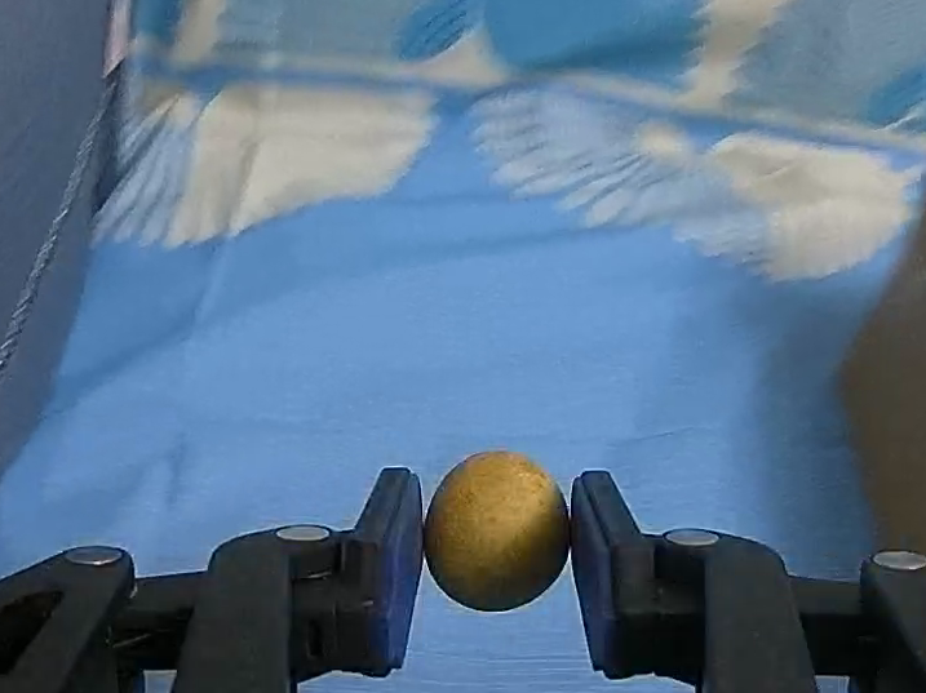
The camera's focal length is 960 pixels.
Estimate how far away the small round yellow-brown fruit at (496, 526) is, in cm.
14.4
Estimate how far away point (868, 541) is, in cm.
36.1
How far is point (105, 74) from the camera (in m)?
0.451
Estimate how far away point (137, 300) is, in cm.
40.5
